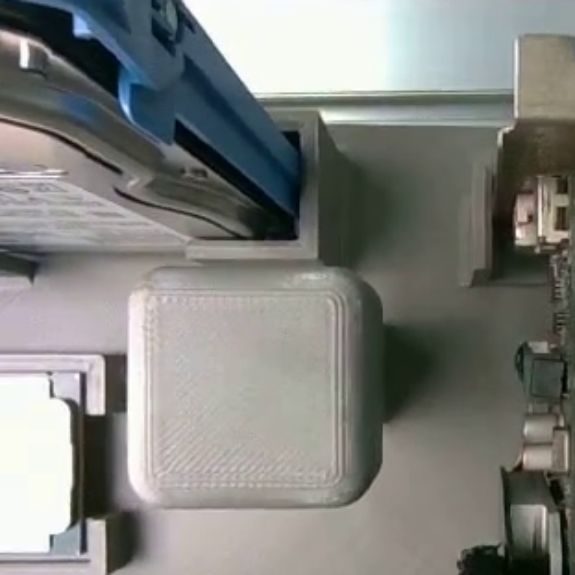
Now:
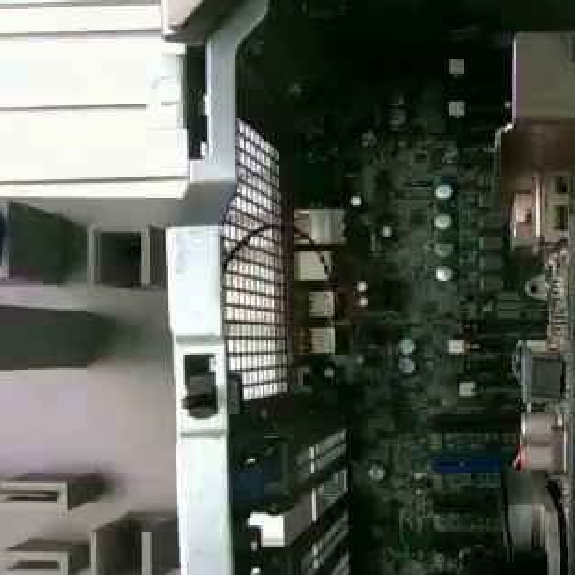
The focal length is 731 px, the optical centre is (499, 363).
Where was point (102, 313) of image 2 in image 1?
[420, 326]
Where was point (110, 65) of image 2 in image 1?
out of view
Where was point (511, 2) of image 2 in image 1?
out of view
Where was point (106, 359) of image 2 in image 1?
[426, 407]
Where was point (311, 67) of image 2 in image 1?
out of view
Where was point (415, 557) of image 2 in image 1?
out of view
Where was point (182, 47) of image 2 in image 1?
out of view
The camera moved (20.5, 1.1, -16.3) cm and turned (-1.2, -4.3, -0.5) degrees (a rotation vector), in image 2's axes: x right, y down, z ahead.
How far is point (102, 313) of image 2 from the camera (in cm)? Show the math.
Same point in image 1: (420, 326)
Lens distortion: small
With the camera's turn undone = (420, 326) rotated by (1.2, 4.3, 0.5) degrees = (475, 310)
Shift in x = 475 - 102 = 373 px
Pixels from centre = 475 - 499 = -24 px
Depth = (focal length * move right - pixels from centre * move ahead) / shift = (731 * 20.5 - (-24) * (-16.3)) / 373 = (14985.5 - 391.2) / 373 = 14594.3 / 373 = 39.1 cm
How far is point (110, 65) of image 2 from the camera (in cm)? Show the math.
Same point in image 1: out of view, so can't triangulate
Depth ≈ 38.8 cm
